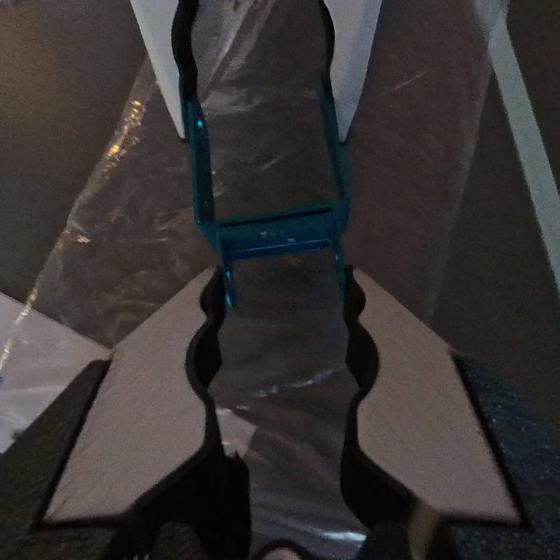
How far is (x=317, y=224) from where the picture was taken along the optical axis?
0.482 feet

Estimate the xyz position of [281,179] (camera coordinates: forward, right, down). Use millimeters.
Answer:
(200, 1, -47)

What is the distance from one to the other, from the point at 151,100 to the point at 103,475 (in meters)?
0.205

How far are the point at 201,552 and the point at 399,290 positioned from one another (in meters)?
0.141

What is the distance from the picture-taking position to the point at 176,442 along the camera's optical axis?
71 mm

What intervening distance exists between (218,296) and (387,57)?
0.169 m

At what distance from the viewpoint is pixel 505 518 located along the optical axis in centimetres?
5.9

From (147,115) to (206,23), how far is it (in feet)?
0.212

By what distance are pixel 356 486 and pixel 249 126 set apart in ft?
0.599

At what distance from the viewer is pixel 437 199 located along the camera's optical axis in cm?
18.9

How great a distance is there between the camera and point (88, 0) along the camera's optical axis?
0.829ft

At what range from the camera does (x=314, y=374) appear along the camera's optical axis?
16.8 centimetres

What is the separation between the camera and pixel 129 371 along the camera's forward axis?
0.087 m

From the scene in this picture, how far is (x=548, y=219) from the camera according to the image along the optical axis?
180 mm

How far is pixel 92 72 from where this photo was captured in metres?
0.234

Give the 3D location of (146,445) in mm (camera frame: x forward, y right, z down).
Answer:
(71, -24, 30)

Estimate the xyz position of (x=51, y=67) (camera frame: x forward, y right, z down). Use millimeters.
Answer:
(238, -127, -116)

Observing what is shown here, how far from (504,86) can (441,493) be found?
0.684 feet
